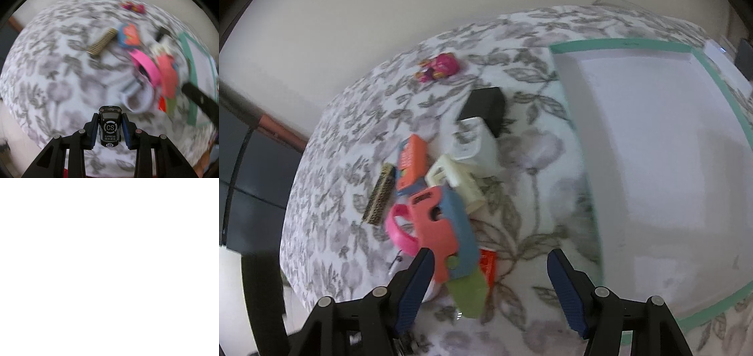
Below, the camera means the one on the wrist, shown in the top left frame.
**What's the camera depth reading for the floral cloth located at (54, 85) in millimetres?**
approx. 142 millimeters

**Q: distance between the floral cloth located at (54, 85) and the black toy car located at (110, 126) in millimetres?**
approx. 133 millimeters

**How do point (57, 71) and the black toy car located at (110, 126) compare, which is closer to the camera?**
the black toy car located at (110, 126)

**Checking: how far is point (136, 151) from my camera right now in millimetres?**
approx. 134 millimeters

**How far away does point (83, 117) sit from the point where this was shot in millimetres?**
approx. 139 millimeters

**Distance between point (170, 49) and point (124, 96) please
Use millimetres.**
approx. 135 millimeters

**Estimate depth: point (170, 49). Use millimetres.**
approx. 113 millimeters

